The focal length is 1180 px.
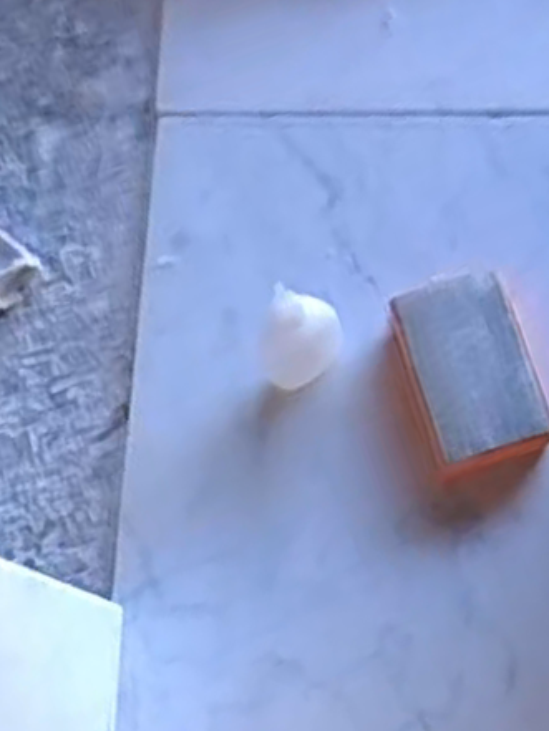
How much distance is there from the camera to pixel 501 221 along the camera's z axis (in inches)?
24.95

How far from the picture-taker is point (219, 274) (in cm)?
64.2

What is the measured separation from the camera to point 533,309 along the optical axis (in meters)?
0.610

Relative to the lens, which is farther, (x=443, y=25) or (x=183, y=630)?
(x=443, y=25)

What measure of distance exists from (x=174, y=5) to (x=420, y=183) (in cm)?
18.3

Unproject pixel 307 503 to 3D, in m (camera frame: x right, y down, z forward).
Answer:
(0.017, 0.070, 0.600)

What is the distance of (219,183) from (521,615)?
0.930ft

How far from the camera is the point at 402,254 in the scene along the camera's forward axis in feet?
2.097

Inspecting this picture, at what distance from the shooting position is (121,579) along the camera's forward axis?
23.93 inches

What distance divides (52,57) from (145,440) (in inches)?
9.54

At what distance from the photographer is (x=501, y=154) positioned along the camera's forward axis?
0.647 m

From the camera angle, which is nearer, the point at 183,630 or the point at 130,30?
the point at 183,630

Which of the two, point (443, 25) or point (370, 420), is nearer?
point (370, 420)

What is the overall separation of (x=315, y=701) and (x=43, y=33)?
42.1cm

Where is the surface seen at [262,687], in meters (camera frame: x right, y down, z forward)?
(-0.005, 0.153, 0.560)

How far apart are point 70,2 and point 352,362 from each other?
0.289 meters

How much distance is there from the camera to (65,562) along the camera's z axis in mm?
620

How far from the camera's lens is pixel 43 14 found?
734mm

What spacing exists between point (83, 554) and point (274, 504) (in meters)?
0.103

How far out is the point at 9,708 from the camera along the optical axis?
0.476m

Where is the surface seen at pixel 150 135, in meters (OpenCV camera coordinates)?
(-0.069, -0.130, 0.697)
